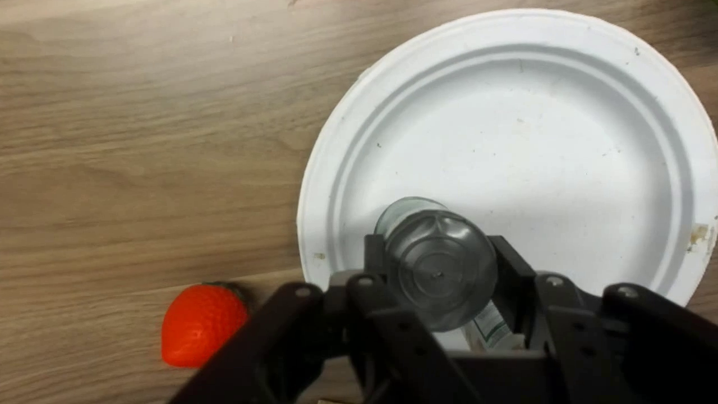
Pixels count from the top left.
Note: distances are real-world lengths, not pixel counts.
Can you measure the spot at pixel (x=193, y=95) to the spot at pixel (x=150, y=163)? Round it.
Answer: 0.05 m
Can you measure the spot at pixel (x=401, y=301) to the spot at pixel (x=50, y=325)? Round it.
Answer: 0.22 m
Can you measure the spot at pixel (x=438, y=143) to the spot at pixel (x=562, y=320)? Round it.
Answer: 0.14 m
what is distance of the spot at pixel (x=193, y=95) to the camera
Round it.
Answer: 0.22 m
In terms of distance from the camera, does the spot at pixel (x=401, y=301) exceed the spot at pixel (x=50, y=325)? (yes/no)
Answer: no
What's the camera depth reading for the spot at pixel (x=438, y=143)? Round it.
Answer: 0.22 m
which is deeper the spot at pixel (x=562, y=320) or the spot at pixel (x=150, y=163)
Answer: the spot at pixel (x=150, y=163)
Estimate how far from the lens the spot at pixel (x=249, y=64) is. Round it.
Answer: 0.21 m
